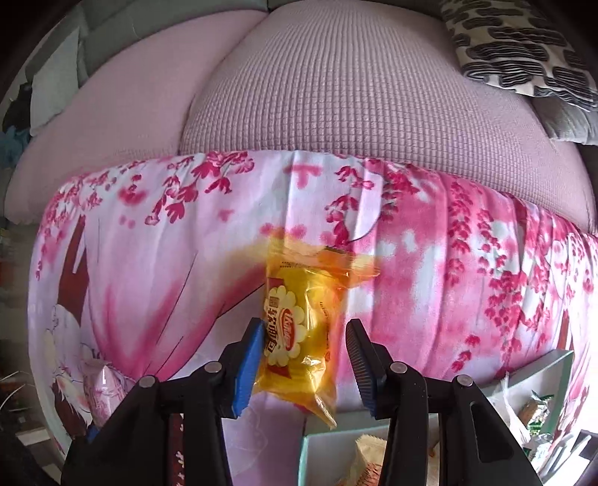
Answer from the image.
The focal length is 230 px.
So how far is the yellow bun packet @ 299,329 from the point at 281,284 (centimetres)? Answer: 2.3 cm
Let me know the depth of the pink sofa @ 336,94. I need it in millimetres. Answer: 176 mm
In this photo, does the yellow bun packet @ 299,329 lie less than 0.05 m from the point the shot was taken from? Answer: no
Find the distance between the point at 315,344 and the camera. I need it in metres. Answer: 0.103 m
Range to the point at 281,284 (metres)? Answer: 0.108 m
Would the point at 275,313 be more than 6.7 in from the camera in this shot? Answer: no
